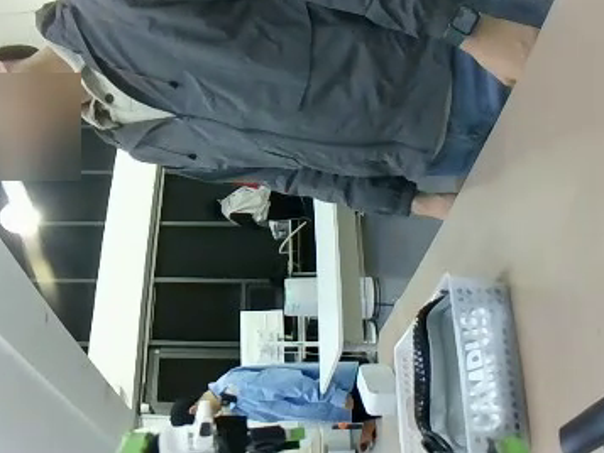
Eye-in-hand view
Looking through the camera, the spot at pixel (483, 225) is about 0.8 m away.
The basket at (462, 379) sits 0.6 m from the camera.
Seen from the camera, the spot at pixel (63, 210) lies at a depth of 5.3 m.
Of the pair the spot at pixel (134, 65) and the spot at pixel (141, 399), the one farther out is the spot at pixel (141, 399).
Measured from the camera, the closer of the spot at pixel (188, 328) and the spot at pixel (400, 272) is the spot at pixel (400, 272).
The camera sees the spot at pixel (164, 16) at a depth of 0.7 m.
